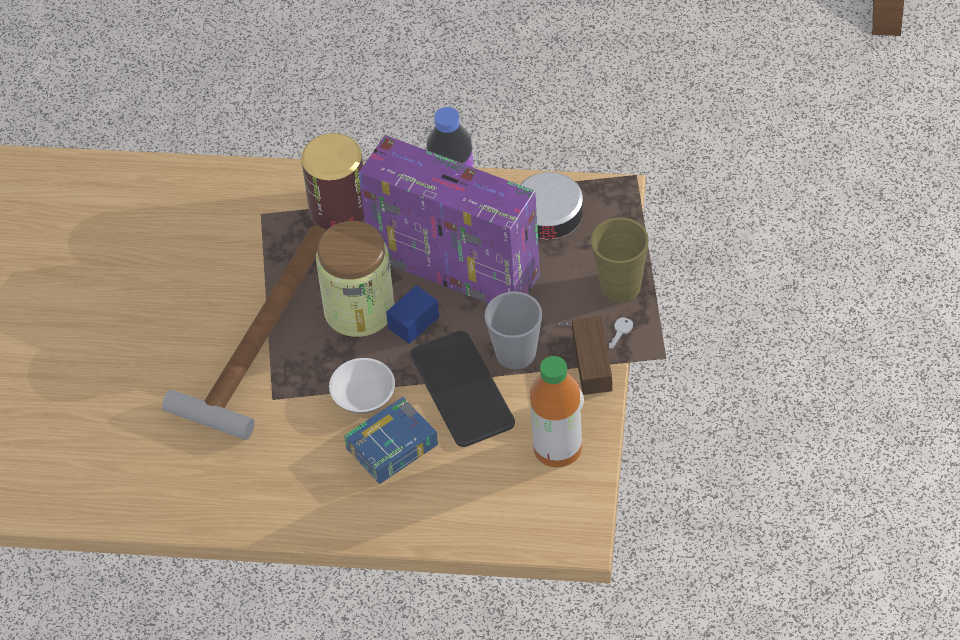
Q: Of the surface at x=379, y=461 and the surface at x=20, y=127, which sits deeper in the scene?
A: surface at x=20, y=127
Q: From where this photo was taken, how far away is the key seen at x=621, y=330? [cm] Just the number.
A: 358
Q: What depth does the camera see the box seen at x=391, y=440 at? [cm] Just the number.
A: 347
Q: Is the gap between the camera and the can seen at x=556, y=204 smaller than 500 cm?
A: yep
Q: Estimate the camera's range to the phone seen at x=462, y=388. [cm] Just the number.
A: 353
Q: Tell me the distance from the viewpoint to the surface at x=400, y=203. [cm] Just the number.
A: 354
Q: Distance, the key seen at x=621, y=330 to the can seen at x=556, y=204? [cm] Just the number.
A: 19
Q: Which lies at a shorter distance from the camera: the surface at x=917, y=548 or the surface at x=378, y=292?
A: surface at x=378, y=292
